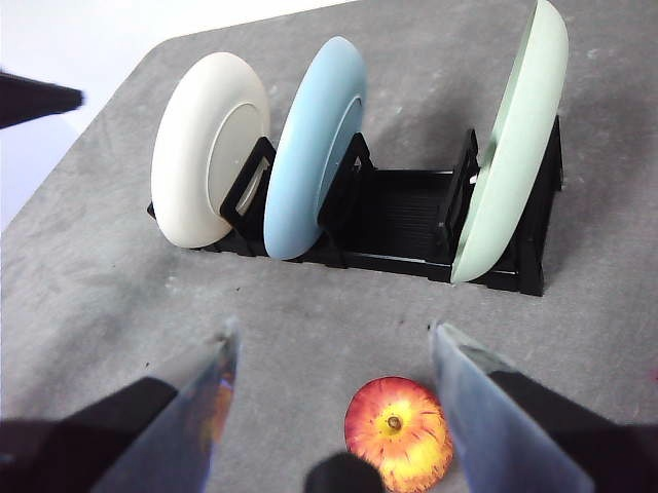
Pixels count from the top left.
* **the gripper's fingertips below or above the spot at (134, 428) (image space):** above
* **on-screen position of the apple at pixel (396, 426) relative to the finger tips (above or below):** below
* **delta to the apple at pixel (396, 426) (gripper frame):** right 1.5 in, down 5.6 in, forward 4.7 in
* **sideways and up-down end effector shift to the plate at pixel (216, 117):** left 4.2 in, up 1.1 in
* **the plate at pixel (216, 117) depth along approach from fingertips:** 12.3 in
